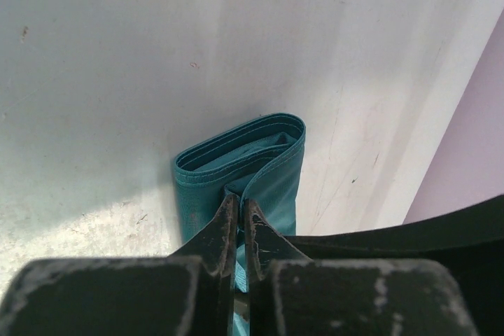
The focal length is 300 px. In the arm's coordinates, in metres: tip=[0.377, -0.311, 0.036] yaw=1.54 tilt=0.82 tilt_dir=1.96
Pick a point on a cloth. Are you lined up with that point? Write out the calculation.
Cloth: at (245, 164)
Spot straight below the gripper: (210, 184)
Gap right in the picture ~ 0.010 m
Gap up in the picture ~ 0.016 m
Picture right, in the arm's axes = (cos(yaw), sin(yaw)) = (cos(1.54), sin(1.54)) = (0.031, 1.000)
Picture up, in the arm's axes = (-sin(yaw), cos(yaw)) = (-1.000, 0.031)
Move = gap right * picture right + gap up * picture up = 0.010 * (0.031, 1.000) + 0.016 * (-1.000, 0.031) = (-0.016, 0.010) m
New position = tip + move = (0.377, -0.311) + (-0.016, 0.010) = (0.361, -0.301) m
Length of the move = sqrt((-0.016)**2 + 0.010**2) = 0.019 m
Lined up (within 0.02 m)? 0.019 < 0.02, so yes
